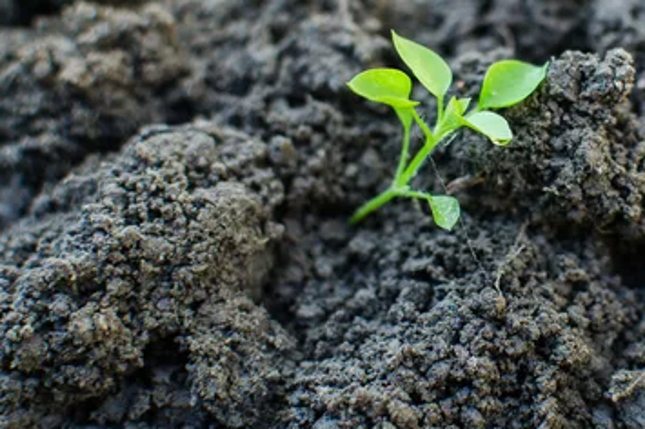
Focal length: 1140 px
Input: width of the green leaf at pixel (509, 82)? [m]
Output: roughly 0.009 m
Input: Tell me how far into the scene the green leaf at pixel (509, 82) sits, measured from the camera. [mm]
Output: roughly 240 mm
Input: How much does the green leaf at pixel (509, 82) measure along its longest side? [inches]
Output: roughly 0.6 in
